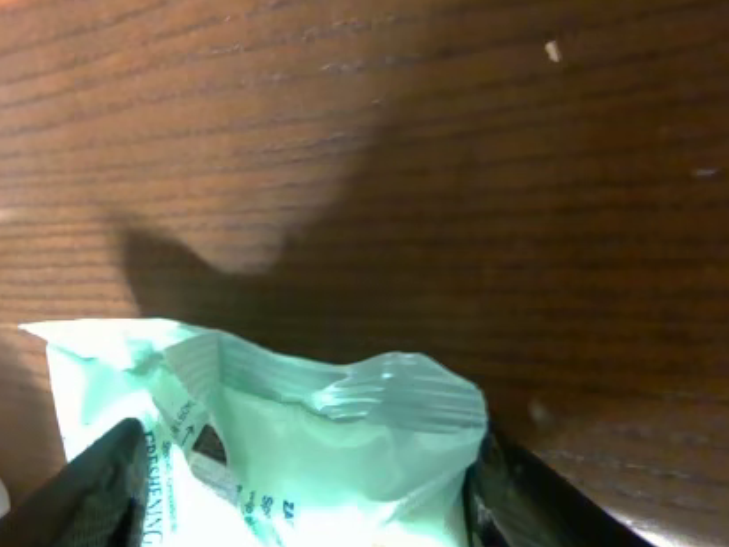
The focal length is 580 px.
how far is the hand from the packet at pixel x=319, y=494 at the finger tips
0.4 in
